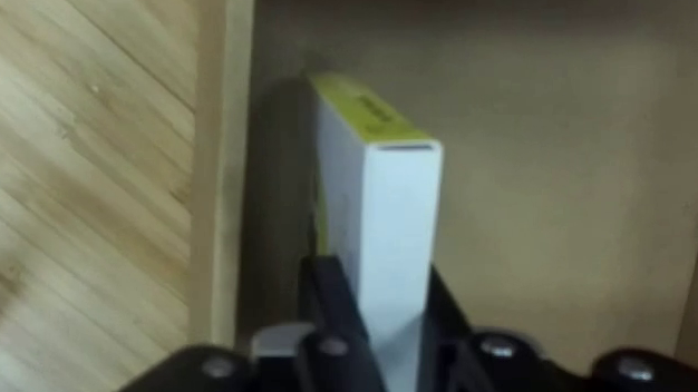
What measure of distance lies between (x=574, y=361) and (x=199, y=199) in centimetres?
15.3

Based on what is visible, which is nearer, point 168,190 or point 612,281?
point 168,190

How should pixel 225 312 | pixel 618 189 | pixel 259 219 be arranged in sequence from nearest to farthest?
pixel 225 312
pixel 259 219
pixel 618 189

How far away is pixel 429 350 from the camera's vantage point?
0.145 metres

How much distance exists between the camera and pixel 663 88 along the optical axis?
0.276 m

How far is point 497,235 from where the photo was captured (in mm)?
274

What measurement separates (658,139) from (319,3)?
0.120 metres

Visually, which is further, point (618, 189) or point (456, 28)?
point (618, 189)

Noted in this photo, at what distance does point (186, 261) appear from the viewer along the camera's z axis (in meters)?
0.251

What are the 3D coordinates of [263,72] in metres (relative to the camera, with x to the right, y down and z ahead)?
(-0.025, -0.036, 0.240)

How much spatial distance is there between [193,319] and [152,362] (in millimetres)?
54

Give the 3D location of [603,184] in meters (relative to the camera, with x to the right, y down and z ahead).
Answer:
(0.081, -0.004, 0.280)

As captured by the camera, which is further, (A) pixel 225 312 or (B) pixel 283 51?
(B) pixel 283 51

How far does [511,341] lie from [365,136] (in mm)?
42

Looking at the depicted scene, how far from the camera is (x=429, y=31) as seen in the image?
0.251m

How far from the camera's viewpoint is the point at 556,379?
0.126 meters

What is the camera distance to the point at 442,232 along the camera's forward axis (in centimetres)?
26.8

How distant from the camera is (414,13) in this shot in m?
0.248

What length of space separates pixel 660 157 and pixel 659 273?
0.040 m

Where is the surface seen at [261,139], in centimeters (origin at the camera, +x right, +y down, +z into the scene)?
(-2.6, -1.7, 24.4)

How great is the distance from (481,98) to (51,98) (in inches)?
5.09

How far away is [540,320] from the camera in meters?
0.286

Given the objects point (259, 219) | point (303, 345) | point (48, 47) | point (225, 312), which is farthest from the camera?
point (259, 219)
